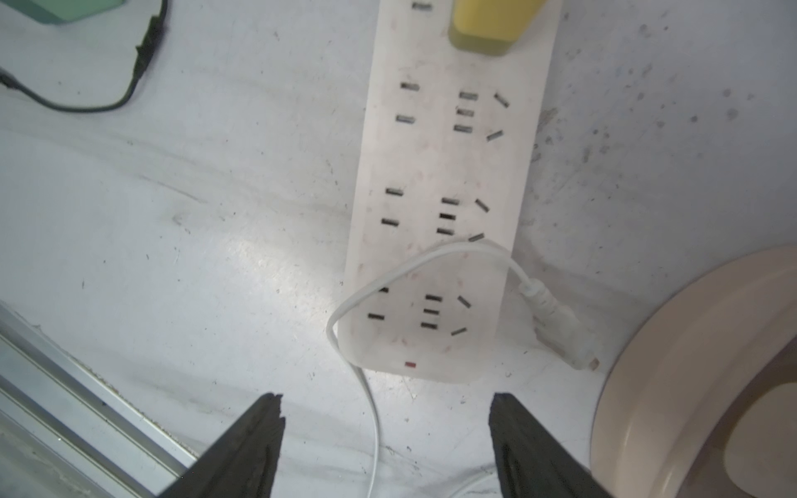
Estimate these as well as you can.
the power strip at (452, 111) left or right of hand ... Right.
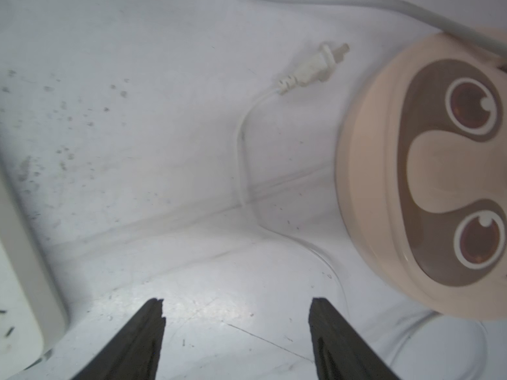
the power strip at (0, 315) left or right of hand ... Left.
